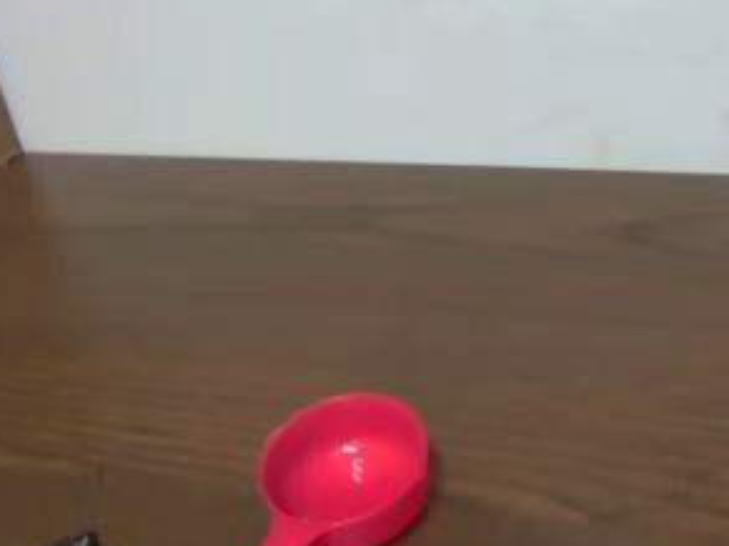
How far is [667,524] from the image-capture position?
11.61 inches

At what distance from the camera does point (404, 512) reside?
302mm

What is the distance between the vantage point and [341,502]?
1.059 feet

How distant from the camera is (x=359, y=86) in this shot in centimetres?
62.7

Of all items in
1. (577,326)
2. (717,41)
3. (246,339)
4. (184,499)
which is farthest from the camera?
(717,41)

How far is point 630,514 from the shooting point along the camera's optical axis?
11.89 inches

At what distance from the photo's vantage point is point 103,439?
1.294ft

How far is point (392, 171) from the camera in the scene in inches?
24.79

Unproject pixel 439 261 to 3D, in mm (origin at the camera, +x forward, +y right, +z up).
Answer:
(498, 47, 7)

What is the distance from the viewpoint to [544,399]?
37.1 centimetres

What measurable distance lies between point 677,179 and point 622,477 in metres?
0.311

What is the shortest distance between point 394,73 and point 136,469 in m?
0.357

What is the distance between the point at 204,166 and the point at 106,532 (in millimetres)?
388

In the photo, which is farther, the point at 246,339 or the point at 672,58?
the point at 672,58

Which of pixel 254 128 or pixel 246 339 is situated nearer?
pixel 246 339

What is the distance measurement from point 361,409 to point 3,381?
21.0cm

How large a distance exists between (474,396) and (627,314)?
10.4 centimetres

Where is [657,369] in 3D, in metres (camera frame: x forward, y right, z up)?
(0.377, 0.142, -0.047)

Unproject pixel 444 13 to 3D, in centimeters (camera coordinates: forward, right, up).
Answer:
(58.0, 5.8, 18.3)

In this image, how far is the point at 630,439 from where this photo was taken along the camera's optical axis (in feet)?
1.110

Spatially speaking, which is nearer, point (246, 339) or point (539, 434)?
point (539, 434)

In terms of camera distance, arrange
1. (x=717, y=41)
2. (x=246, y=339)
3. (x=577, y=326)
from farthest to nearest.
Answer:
(x=717, y=41) → (x=246, y=339) → (x=577, y=326)

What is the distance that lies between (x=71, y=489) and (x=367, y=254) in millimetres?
223
